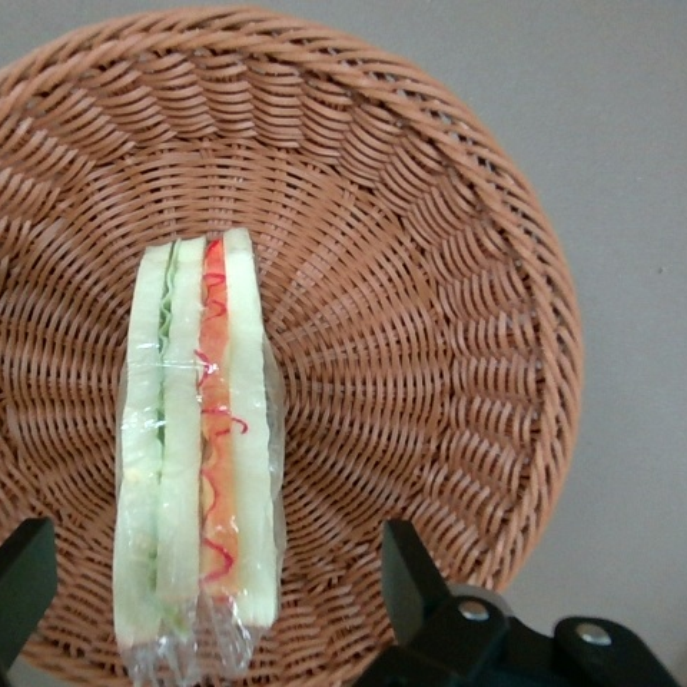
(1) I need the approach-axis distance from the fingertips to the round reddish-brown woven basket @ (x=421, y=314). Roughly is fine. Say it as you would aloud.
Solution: ten centimetres
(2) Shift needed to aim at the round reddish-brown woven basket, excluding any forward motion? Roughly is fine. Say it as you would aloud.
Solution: eight centimetres right; five centimetres up
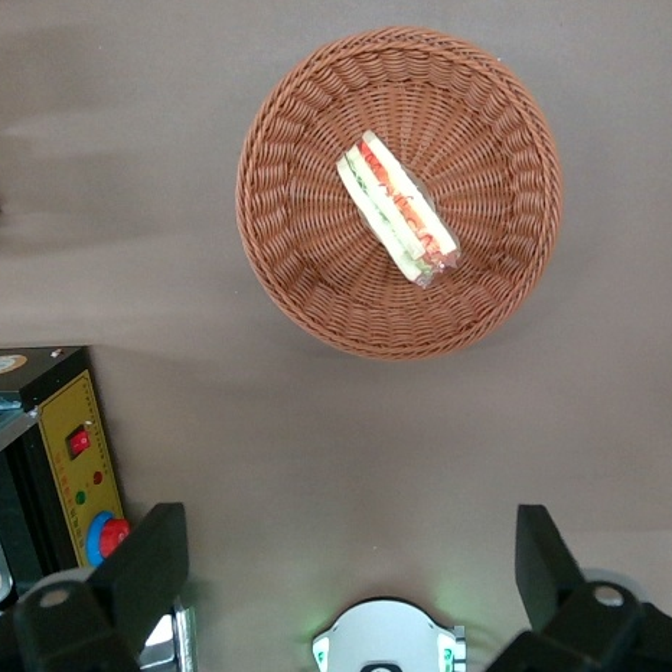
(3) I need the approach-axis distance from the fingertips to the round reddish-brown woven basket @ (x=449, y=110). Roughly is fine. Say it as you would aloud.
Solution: thirty-nine centimetres
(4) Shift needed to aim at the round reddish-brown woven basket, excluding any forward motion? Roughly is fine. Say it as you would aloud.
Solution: six centimetres right; twenty centimetres up
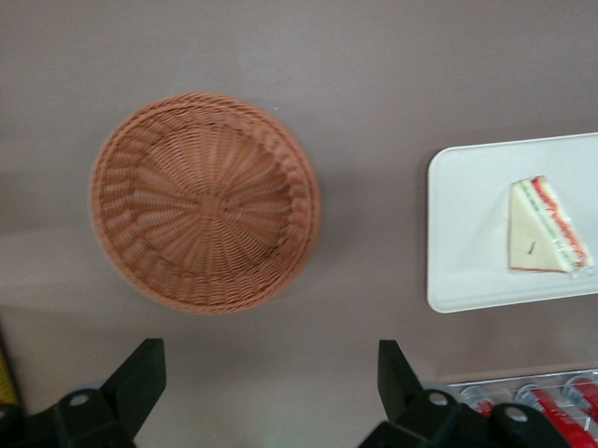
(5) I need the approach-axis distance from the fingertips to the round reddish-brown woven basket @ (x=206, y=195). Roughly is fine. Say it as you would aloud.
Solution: thirty-five centimetres
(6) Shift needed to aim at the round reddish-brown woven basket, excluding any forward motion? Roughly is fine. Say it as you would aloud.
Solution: twelve centimetres left; four centimetres up
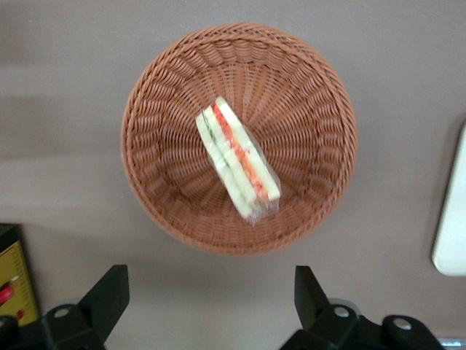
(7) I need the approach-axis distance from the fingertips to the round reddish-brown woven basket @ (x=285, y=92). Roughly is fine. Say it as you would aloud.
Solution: twenty-three centimetres
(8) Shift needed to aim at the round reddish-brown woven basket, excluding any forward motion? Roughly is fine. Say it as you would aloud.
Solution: eight centimetres right; thirteen centimetres up
